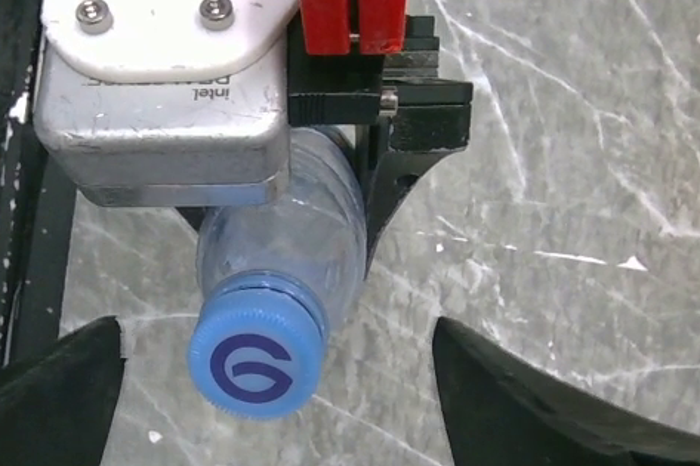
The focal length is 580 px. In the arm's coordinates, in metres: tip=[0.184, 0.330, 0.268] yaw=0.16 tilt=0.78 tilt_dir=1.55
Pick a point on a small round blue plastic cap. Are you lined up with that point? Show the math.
Small round blue plastic cap: at (258, 343)
Spot straight below the gripper: (271, 322)
Error right in the image ≈ -0.004 m
Error up in the image ≈ -0.006 m
Image right, in the arm's axes = (cos(yaw), sin(yaw)) = (cos(0.16), sin(0.16)) = (0.987, 0.159)
Image up, in the arm's axes = (-sin(yaw), cos(yaw)) = (-0.159, 0.987)
Move = error right * image right + error up * image up = -0.004 * (0.987, 0.159) + (-0.006) * (-0.159, 0.987) = (-0.003, -0.007) m
Target = tip + move = (0.184, 0.330) + (-0.003, -0.007) = (0.181, 0.323) m
Length of the move = sqrt((-0.003)^2 + (-0.007)^2) = 0.008 m
Lined up (within 0.02 m)? 0.008 < 0.02, so yes
